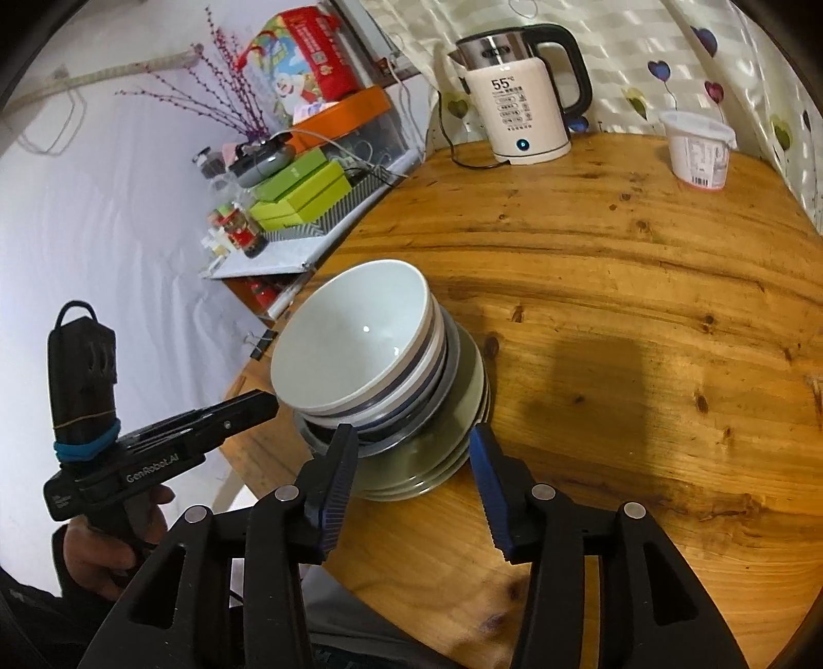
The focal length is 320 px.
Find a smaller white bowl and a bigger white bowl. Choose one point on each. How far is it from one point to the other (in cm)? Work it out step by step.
Smaller white bowl: pixel (427, 365), depth: about 16.3 cm
Bigger white bowl: pixel (355, 335), depth: about 21.2 cm
Gap across the image: about 4.9 cm
Depth gap = 21.2 - 16.3 = 4.9 cm
Total distance = sqrt(gap across the image^2 + depth gap^2) = sqrt(4.9^2 + 4.9^2) = 6.9 cm
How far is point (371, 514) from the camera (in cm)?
21.0
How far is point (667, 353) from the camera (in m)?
0.178
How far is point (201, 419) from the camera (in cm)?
15.3
